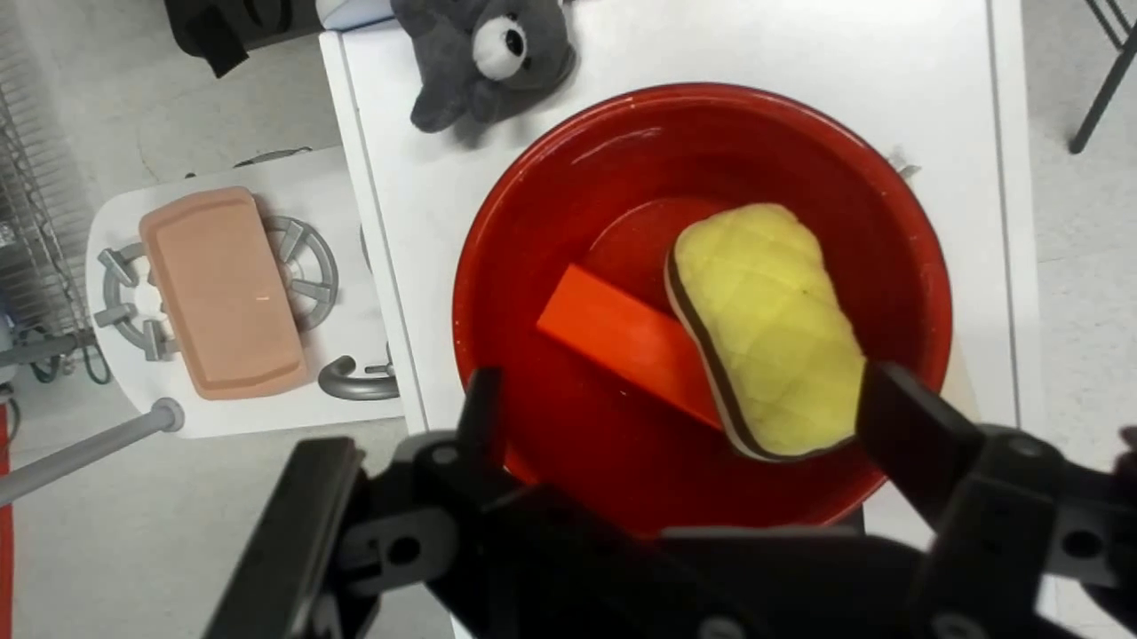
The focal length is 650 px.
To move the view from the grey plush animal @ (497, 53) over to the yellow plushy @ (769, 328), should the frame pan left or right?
Right
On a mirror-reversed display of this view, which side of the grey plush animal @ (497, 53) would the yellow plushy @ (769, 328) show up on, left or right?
Left
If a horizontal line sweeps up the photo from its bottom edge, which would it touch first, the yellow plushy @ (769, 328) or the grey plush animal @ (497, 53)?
The yellow plushy
